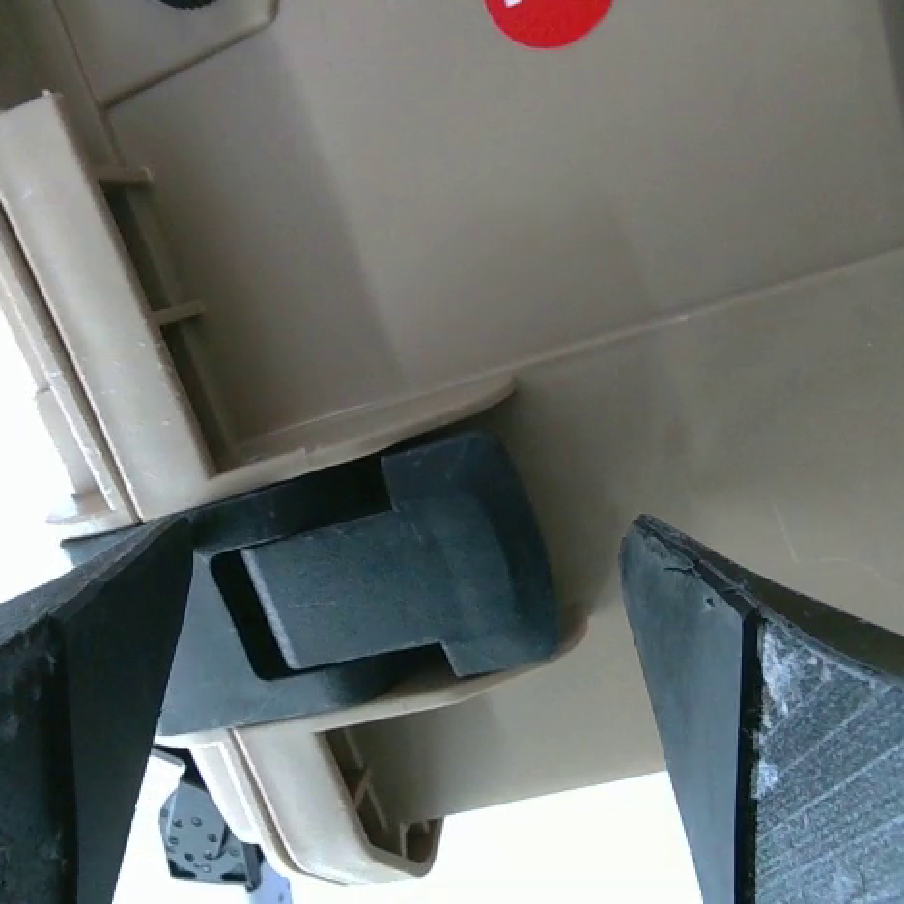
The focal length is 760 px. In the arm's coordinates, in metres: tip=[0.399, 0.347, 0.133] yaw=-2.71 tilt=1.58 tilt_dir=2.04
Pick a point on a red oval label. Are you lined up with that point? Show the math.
Red oval label: pixel (539, 10)
Spot straight below the gripper: (478, 517)
Error right in the image ≈ -0.054 m, after correcting for the viewing angle (in raw pixels, the point is right of the landing spot)
Error up in the image ≈ -0.073 m, after correcting for the viewing angle (in raw pixels, the point is above the landing spot)
Image right, in the arm's axes = (cos(yaw), sin(yaw)) = (cos(-2.71), sin(-2.71)) = (-0.908, -0.418)
Image up, in the arm's axes = (-sin(yaw), cos(yaw)) = (0.418, -0.908)
Move = error right × image right + error up × image up = -0.054 × (-0.908, -0.418) + (-0.073) × (0.418, -0.908) = (0.019, 0.089) m
New position = tip + move = (0.399, 0.347) + (0.019, 0.089) = (0.418, 0.436) m
Distance to move = √(0.019² + 0.089²) = 0.091 m
Lined up (within 0.02 m)? 0.091 ≥ 0.02, so no
